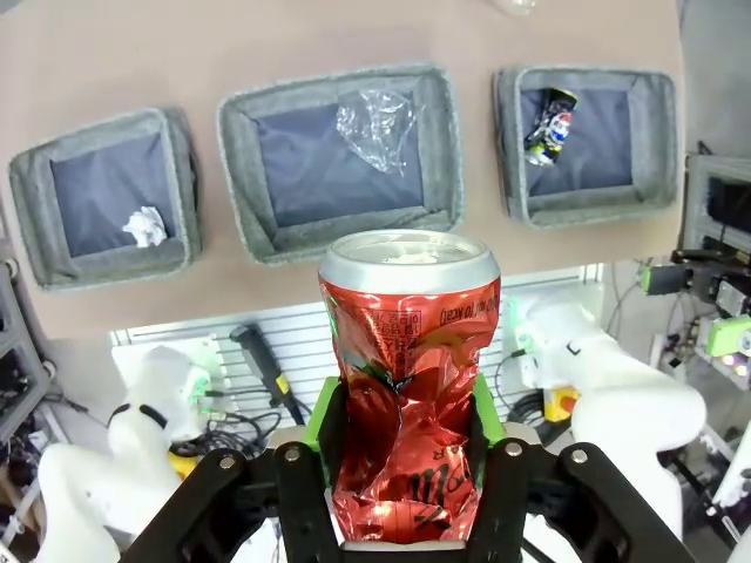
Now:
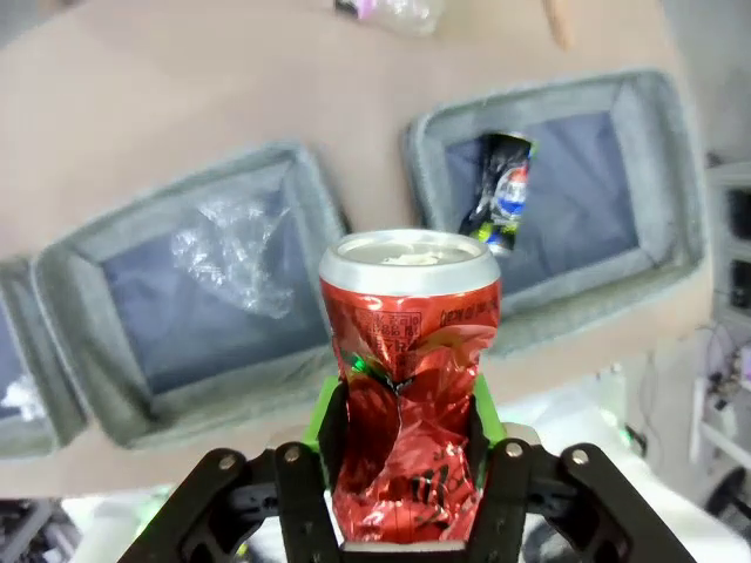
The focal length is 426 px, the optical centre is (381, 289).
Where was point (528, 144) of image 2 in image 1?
[575, 100]
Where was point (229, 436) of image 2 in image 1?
hidden
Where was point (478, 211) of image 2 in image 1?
[535, 135]
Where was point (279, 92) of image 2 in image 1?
[419, 28]
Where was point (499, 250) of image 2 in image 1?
[547, 161]
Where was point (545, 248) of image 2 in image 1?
[570, 170]
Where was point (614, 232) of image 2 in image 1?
[616, 171]
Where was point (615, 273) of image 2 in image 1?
[612, 198]
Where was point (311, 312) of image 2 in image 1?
[414, 180]
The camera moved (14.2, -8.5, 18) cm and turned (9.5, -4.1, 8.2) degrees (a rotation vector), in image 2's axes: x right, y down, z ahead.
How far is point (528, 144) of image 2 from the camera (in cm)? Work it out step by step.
In image 1: (575, 100)
Lens distortion: too large to triangulate
Depth by eye ≈ 35.2 cm
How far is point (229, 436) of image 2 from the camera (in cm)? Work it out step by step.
In image 1: hidden, so can't triangulate
Depth by eye ≈ 43.9 cm
